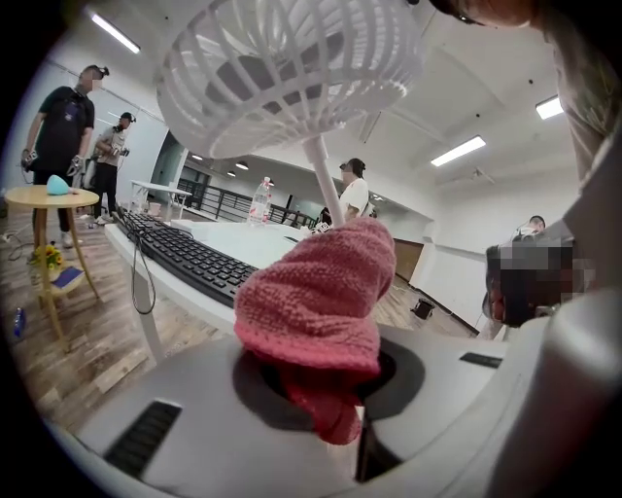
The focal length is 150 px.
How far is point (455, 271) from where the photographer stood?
2.527 metres

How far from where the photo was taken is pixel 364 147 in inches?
128.07

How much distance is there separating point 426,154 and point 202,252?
4152 millimetres

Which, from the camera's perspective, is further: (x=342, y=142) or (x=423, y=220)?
(x=423, y=220)

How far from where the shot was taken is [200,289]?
146mm

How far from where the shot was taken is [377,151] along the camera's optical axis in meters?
3.267

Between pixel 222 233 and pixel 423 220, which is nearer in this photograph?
pixel 222 233

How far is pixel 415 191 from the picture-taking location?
11.163 feet

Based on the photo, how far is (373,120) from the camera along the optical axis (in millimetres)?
2360

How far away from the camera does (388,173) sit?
3351mm

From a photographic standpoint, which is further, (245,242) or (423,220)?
(423,220)

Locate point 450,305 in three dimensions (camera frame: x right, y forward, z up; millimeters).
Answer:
(2702, 2366, -1358)

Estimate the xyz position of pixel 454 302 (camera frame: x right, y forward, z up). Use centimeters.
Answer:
(273.7, 230.5, -125.3)

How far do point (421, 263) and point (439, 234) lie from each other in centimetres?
96.5

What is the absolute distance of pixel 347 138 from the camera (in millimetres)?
3214

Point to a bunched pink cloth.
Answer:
(316,293)

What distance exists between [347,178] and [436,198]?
12.180ft

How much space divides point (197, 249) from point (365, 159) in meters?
3.950
